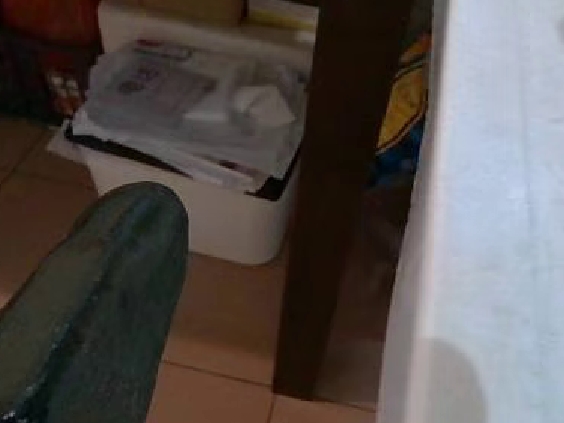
So how far away from us is the spot at <440, 156> in this picture? (in centimetres) Roughly is fine. Don't use digits.
Eighteen centimetres
Tell me how far into the scene the spot at <161, 81> sits, measured from the camera. (in centimetres) Roughly is fine. Don't use digits.
Eighty-eight centimetres
What distance is the spot at <246, 158> from the camera at? (in centimetres) Roughly is fine. Don't use digits.
Eighty-one centimetres
Taking depth into account, what's the distance between the spot at <255, 254> and the spot at <30, 312>? (in centimetres) Roughly is fine. Don't use digits.
Ninety centimetres
Tell me the distance from the camera to the spot at <255, 254>. (in centimetres) Roughly is fine. Don't use digits.
Ninety-seven centimetres
